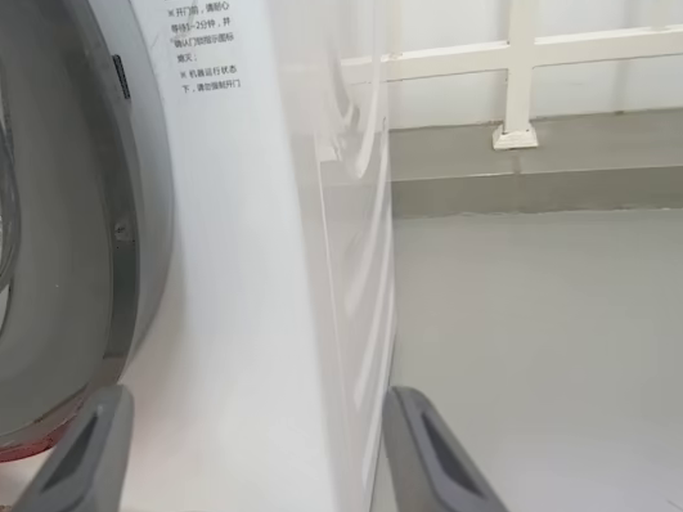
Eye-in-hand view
Depth order question: does the point at x=448, y=41 come after the point at x=346, y=147 going away from the camera?
(A) Yes
(B) No
Answer: (A) Yes
Depth to the point at x=565, y=445, please.
(A) 73.0 cm
(B) 43.1 cm
(C) 25.5 cm
Answer: (A) 73.0 cm
Can you estimate how far the point at x=25, y=32 is from the point at x=565, y=445?
(A) 67.5 cm
(B) 119.9 cm
(C) 213.1 cm
(D) 378.6 cm
Answer: (A) 67.5 cm
Does the camera see the point at x=25, y=32 at a greater distance than the point at x=318, y=212?
(A) No
(B) Yes
Answer: (A) No
From where the camera sits, does the point at x=509, y=200 lie nearer than the point at x=279, y=345?
(A) Yes
(B) No
Answer: (B) No
From the point at x=346, y=147, how far is the point at x=279, y=345?
(A) 17.2 cm
(B) 30.5 cm
Answer: (A) 17.2 cm
